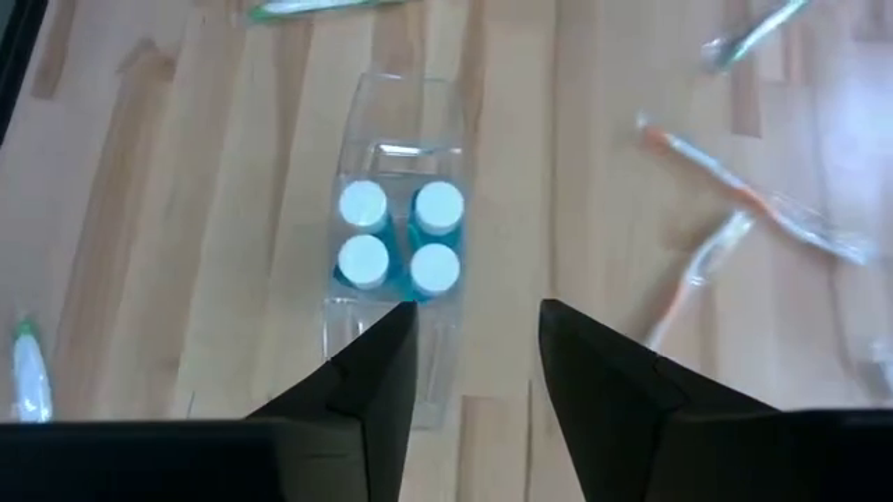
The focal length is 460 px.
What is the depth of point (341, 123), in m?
0.32
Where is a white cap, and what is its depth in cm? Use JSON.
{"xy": [364, 260], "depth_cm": 21.0}
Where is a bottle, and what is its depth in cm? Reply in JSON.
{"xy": [438, 201], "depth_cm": 21.7}
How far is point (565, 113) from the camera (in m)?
0.34
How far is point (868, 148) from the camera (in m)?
0.35
